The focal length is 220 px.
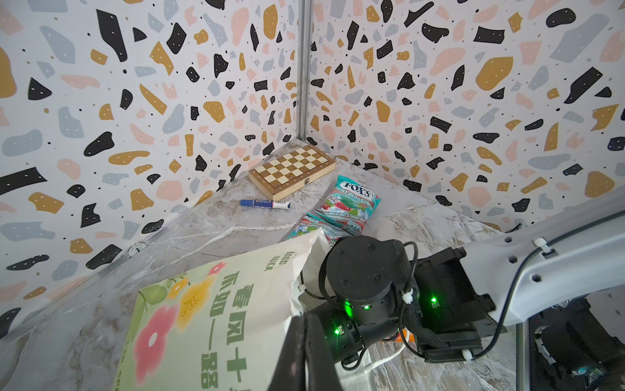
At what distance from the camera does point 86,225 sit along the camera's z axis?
40.4cm

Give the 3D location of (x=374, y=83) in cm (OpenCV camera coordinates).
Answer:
(19.0, -32.7, 63.5)

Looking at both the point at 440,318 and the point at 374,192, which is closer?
the point at 440,318

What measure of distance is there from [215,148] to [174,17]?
0.256 meters

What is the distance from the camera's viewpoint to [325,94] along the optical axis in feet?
2.392

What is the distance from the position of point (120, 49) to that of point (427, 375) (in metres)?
0.698

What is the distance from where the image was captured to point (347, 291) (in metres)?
0.181

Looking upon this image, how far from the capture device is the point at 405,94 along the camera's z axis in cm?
60.9

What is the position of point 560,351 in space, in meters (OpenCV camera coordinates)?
(0.376, 0.204, 0.324)

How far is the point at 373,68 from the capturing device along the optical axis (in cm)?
61.5

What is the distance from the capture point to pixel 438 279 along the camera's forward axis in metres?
0.225

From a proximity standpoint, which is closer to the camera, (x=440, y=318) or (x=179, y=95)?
(x=440, y=318)

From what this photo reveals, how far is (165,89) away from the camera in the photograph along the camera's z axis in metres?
0.421

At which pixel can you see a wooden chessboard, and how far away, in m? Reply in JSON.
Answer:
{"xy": [292, 170], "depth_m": 0.640}

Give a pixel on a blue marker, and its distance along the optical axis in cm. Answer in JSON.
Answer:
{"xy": [265, 204], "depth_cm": 56.6}

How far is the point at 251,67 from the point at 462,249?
0.582 m

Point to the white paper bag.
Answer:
[209, 304]

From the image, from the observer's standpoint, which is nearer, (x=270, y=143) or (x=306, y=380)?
(x=306, y=380)

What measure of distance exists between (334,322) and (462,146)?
0.606 meters

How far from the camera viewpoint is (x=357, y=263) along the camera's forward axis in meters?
0.193
